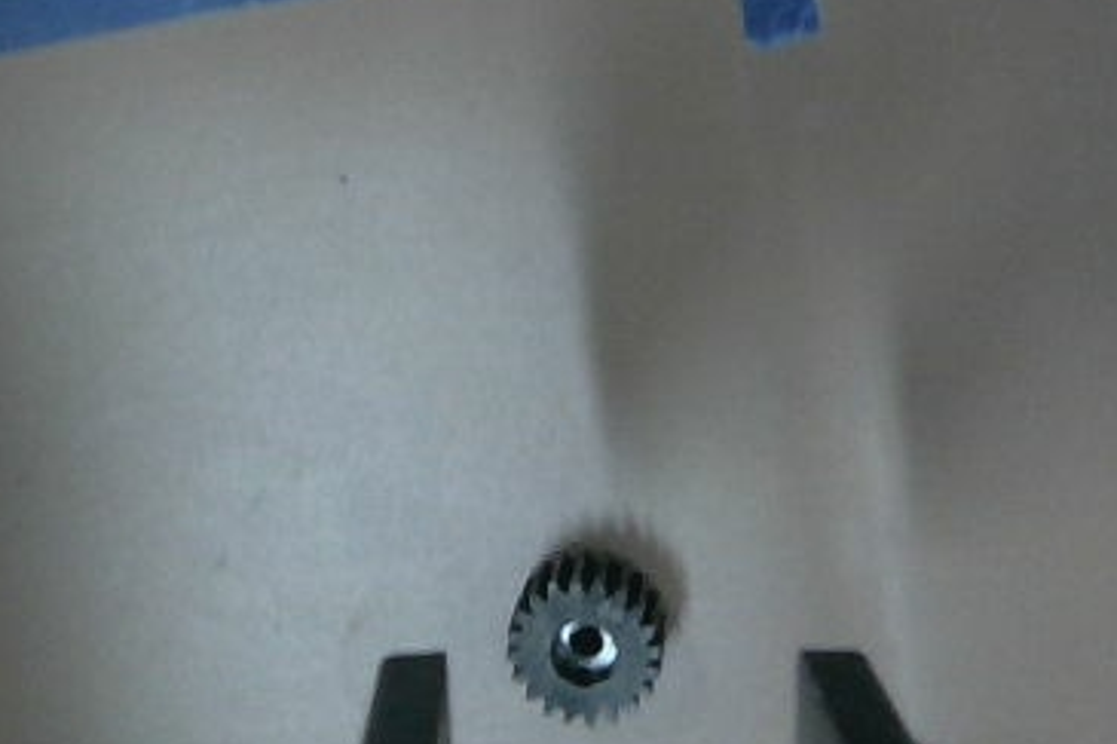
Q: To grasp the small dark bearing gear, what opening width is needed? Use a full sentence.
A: The small dark bearing gear is roughly 2.1 cm across.
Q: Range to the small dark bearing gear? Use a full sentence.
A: The camera sees the small dark bearing gear at a depth of 19.7 cm.
